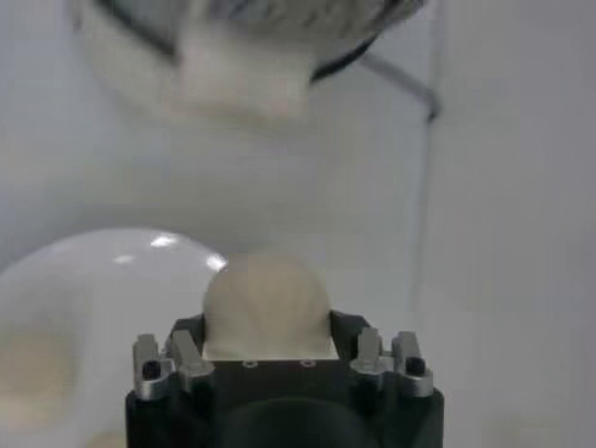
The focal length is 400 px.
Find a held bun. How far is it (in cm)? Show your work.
Pixel: (266, 303)
Edges: (203, 307), (330, 305)
Size in the image = √((330 − 203)² + (307 − 305)²) = 127 px
Real size ≈ 7.1 cm
Depth = focal length × real size ÷ size in the image = 400 × 7.1 ÷ 127 = 22.4 cm
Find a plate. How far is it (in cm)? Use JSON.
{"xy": [17, 292], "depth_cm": 34.4}
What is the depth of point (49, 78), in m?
0.37
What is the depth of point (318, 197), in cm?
45.5
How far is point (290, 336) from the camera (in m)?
0.21
